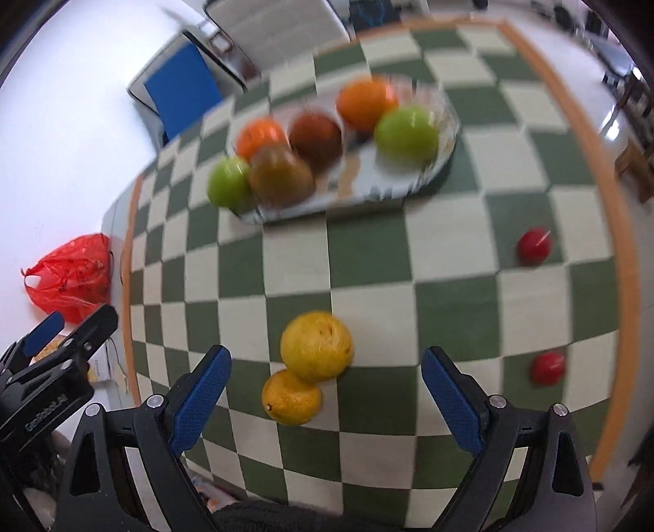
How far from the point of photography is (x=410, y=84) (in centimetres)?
20.1

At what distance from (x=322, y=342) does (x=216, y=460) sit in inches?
12.64

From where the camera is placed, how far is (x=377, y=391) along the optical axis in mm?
220

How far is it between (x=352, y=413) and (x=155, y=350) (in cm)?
37.6

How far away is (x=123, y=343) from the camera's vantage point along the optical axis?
1.483 ft

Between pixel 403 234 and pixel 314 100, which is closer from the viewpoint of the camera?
pixel 403 234

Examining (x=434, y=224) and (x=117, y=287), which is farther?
(x=117, y=287)

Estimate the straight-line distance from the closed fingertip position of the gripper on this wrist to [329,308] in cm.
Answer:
11.8

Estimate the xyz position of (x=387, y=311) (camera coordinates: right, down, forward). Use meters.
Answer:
(0.057, 0.030, 0.224)

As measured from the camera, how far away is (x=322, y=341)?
193mm

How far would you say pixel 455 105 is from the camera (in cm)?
20.5

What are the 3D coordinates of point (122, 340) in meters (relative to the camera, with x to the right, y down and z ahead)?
(-0.494, 0.153, 0.456)

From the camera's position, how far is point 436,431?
0.191m

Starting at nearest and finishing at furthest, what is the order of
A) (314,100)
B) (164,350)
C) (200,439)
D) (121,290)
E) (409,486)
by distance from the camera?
1. (409,486)
2. (314,100)
3. (200,439)
4. (164,350)
5. (121,290)

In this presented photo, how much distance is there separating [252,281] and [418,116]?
24.6 centimetres

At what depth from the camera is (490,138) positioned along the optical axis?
19.0 cm

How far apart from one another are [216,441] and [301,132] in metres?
0.427

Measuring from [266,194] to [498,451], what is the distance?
244mm

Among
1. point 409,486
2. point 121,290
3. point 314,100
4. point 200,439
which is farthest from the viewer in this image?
point 121,290

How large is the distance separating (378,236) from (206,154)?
333mm

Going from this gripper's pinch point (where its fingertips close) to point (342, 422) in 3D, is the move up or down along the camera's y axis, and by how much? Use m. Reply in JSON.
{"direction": "down", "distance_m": 0.112}

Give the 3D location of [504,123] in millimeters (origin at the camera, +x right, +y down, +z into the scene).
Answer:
(194, -167, 182)

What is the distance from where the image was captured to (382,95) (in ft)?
0.616

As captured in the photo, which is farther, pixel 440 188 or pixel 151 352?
pixel 151 352

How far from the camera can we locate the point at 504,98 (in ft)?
0.587

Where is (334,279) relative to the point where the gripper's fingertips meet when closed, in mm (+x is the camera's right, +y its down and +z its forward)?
(9, -35, 118)

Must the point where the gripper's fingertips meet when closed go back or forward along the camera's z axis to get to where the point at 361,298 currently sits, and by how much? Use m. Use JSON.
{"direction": "forward", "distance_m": 0.106}
